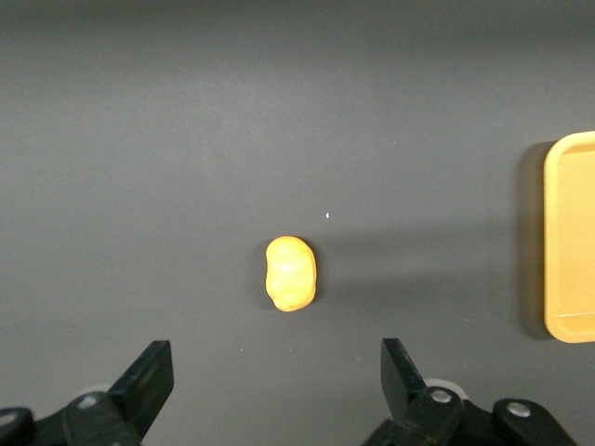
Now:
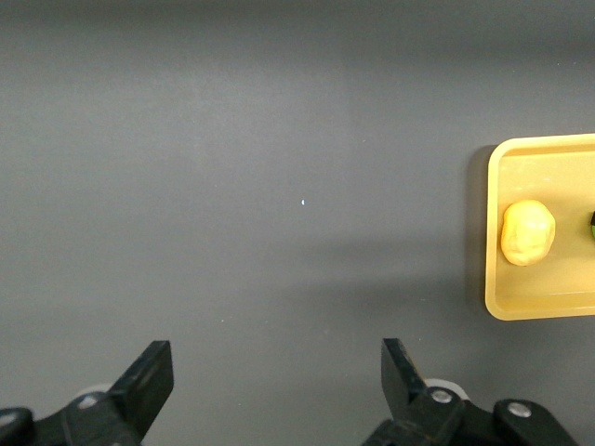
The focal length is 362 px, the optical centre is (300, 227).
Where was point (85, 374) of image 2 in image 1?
hidden
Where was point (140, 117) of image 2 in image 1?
[143, 128]
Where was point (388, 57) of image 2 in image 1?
[419, 46]
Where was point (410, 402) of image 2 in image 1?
on the gripper
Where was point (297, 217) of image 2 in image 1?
[321, 233]
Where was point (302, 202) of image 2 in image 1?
[327, 214]
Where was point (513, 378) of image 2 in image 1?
[581, 412]
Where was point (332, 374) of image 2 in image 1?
[367, 409]
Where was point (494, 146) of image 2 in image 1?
[549, 143]
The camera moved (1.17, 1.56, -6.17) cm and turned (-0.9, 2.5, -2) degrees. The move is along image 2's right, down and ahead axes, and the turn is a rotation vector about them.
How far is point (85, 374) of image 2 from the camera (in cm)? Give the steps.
Same point in image 1: hidden, so can't triangulate
Depth ≈ 55.9 cm
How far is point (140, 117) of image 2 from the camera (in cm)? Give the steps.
Same point in image 1: (143, 128)
Lens distortion: small
Without the rotation = (143, 128) rotated by (0.9, -2.5, 2) degrees = (127, 114)
Disparity in x = 127 − 140 = -13 px
Pixels from centre = 127 − 300 = -173 px
Depth = (focal length × move right − pixels from centre × move ahead) / disparity = (362 × 1.17 − (-173) × (-6.17)) / (-13) = (423.54 − 1067.41) / (-13) = -643.87 / (-13) = 49.5 cm
